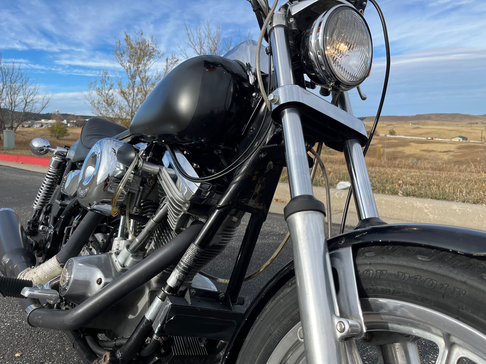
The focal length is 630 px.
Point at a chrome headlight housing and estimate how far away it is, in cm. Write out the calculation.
Position in the image: (338, 49)
Endpoints: (333, 88), (343, 4)
Size in pixels = sqrt((343 - 333)**2 + (88 - 4)**2) = 85 px
True size ~ 16.1 cm
Distance = focal length * true size / size in pixels = 630 * 16.1 / 85 = 119.3 cm
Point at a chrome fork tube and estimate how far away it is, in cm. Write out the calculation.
Position in the image: (358, 172)
Endpoints: (343, 92), (367, 216)
Size in pixels = sqrt((367 - 343)**2 + (216 - 92)**2) = 126 px
True size ~ 24.5 cm
Distance = focal length * true size / size in pixels = 630 * 24.5 / 126 = 122.5 cm
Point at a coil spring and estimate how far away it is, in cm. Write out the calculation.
Position in the image: (49, 182)
Endpoints: (37, 209), (60, 157)
Size in pixels = sqrt((60 - 37)**2 + (209 - 157)**2) = 57 px
True size ~ 19.5 cm
Distance = focal length * true size / size in pixels = 630 * 19.5 / 57 = 215.5 cm
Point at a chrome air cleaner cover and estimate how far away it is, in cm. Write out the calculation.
Position in the image: (101, 176)
Endpoints: (96, 210), (108, 138)
Size in pixels = sqrt((108 - 96)**2 + (210 - 138)**2) = 73 px
True size ~ 17.8 cm
Distance = focal length * true size / size in pixels = 630 * 17.8 / 73 = 153.6 cm
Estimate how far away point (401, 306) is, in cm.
104.8
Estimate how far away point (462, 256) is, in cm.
101.7
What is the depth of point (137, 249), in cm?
156.2
